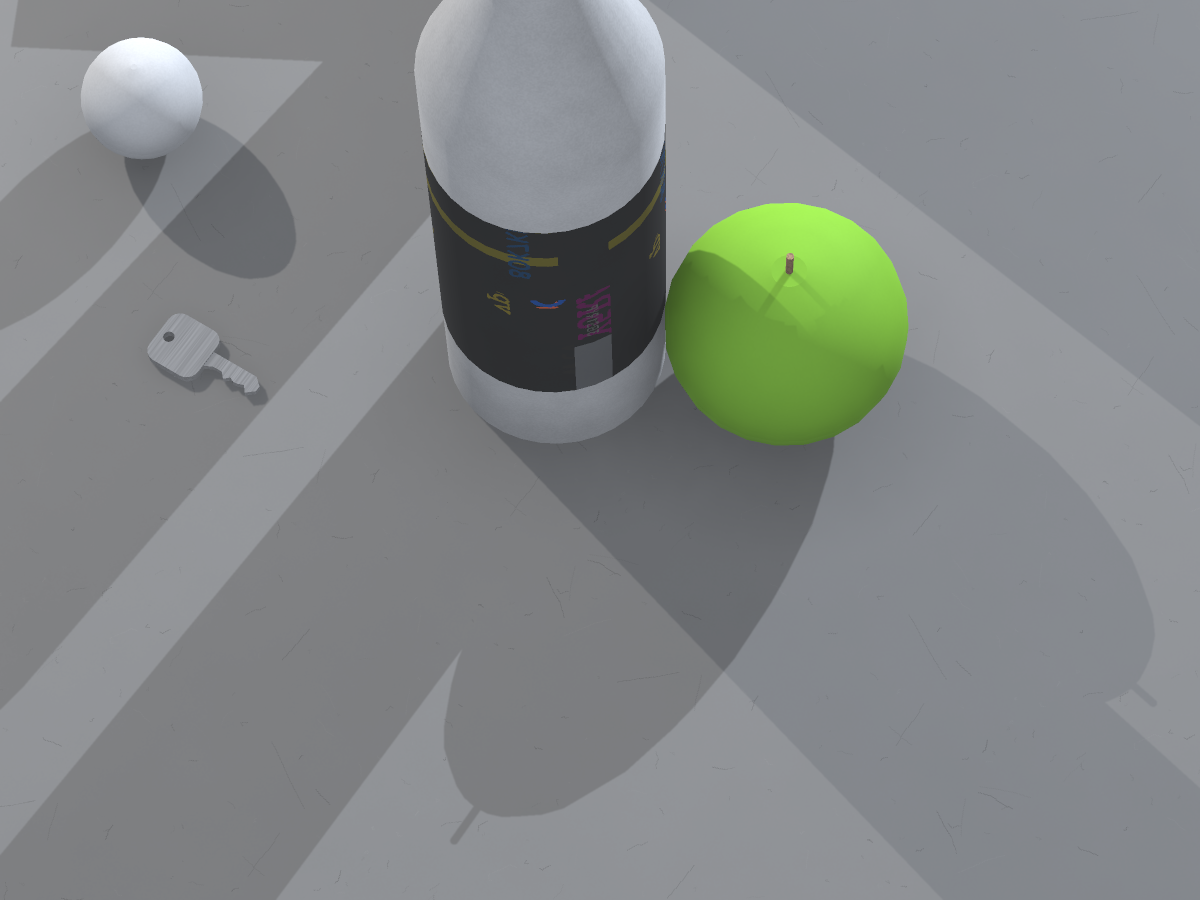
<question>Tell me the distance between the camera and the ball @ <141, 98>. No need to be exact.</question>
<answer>1.3 m.</answer>
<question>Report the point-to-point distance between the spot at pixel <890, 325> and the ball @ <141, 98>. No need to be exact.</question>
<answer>0.3 m.</answer>
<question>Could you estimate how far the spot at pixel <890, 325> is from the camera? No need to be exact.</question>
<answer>1.2 m.</answer>
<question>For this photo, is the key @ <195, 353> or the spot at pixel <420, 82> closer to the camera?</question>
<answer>The spot at pixel <420, 82>.</answer>
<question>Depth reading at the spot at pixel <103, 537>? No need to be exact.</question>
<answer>1.3 m.</answer>
